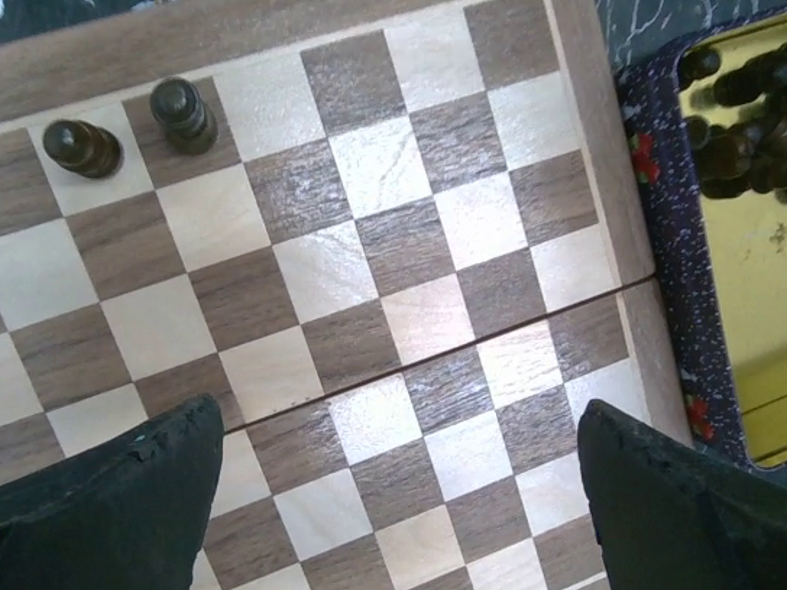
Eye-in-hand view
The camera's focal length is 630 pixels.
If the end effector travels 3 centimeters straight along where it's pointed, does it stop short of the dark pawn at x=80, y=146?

yes

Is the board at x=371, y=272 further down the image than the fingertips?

no

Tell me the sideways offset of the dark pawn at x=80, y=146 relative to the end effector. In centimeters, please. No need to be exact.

9 centimeters left

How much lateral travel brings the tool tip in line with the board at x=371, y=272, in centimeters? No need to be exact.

1 centimeter left

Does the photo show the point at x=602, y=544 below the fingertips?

yes

